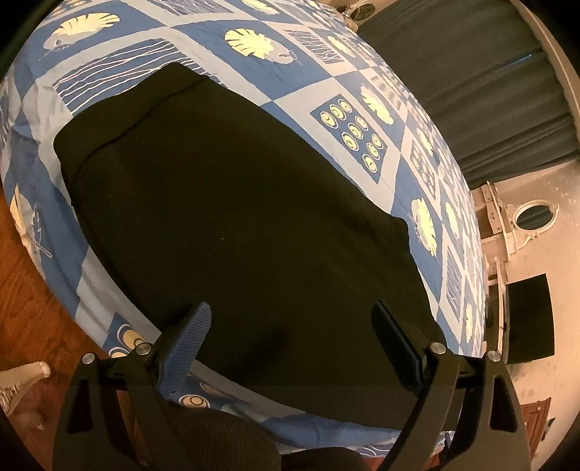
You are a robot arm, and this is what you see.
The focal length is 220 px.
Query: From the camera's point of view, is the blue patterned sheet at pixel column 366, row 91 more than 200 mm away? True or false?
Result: True
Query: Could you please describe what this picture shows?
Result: A black gripper reaches over a dark cloth spread on a blue and white patterned bed cover, with a reddish-brown floor and other furnishings around it.
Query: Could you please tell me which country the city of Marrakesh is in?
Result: Morocco
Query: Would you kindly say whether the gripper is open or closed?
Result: It is open.
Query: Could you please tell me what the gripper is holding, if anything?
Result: The gripper doesn't appear to be holding anything.
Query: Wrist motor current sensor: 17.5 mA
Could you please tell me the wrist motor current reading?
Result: 17.5 mA
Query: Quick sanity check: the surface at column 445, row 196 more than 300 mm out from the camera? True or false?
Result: True
